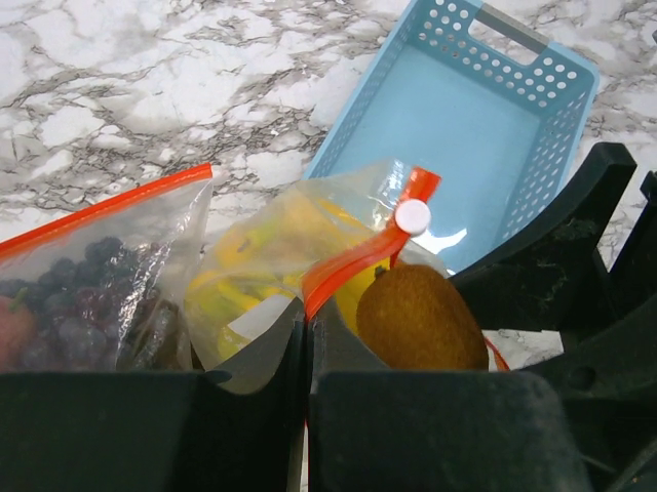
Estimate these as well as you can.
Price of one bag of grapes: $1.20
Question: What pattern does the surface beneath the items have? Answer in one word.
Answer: Marble

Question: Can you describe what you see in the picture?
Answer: Two clear zipper bags with orange strips, one with dark grapes and one with yellow items and a round brown object, are near a blue basket on a marbled surface, with black gripper parts in front.

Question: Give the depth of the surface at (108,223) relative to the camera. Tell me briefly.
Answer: About 28.2 cm.

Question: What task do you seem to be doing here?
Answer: Handling an item at a zipper bag

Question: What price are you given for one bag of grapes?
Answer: $1.20 per bag

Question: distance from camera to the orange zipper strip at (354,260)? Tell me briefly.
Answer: Somewhere near 15.9 cm.

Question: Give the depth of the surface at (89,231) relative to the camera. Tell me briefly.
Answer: 28.3 cm from the camera.

